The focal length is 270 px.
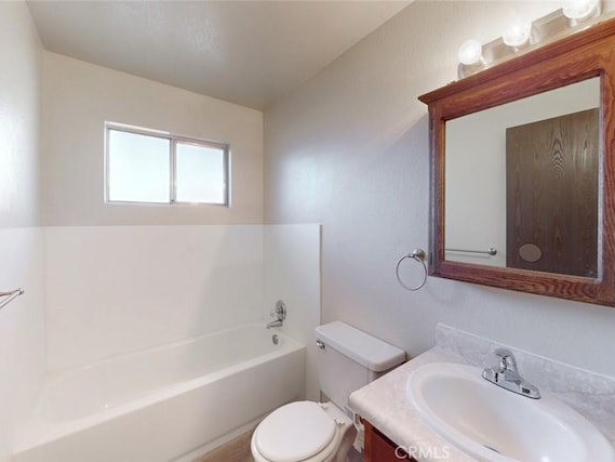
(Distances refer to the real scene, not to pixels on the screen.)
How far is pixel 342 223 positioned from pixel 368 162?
42cm

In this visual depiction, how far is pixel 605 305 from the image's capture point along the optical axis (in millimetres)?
739

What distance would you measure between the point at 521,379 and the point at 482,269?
384 millimetres

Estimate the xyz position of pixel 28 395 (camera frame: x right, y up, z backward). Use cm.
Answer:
(-147, -87, -148)

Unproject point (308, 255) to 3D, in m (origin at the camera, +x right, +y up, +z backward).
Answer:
(0.01, -0.19, -2.09)

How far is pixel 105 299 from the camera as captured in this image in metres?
2.05

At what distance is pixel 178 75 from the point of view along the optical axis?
205 centimetres

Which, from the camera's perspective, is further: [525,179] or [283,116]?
[283,116]

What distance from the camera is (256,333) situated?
264 centimetres

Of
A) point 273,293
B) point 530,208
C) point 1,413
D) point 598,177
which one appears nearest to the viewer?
point 598,177

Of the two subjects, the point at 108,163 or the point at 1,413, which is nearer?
the point at 1,413

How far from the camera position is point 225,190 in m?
2.63

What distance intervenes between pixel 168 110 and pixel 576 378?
2833 millimetres

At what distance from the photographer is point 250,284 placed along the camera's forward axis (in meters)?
2.69

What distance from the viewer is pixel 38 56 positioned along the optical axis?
1.69 meters

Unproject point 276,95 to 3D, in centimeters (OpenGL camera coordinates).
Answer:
(-27, 117, -236)

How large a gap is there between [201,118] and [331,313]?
1.95 meters

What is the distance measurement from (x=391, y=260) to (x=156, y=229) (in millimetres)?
1852

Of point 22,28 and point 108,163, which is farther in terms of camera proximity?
point 108,163

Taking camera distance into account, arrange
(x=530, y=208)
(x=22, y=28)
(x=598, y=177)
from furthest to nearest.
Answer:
(x=22, y=28)
(x=530, y=208)
(x=598, y=177)

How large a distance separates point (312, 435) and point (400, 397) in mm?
618

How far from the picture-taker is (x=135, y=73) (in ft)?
6.72

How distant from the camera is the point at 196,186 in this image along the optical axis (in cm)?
251
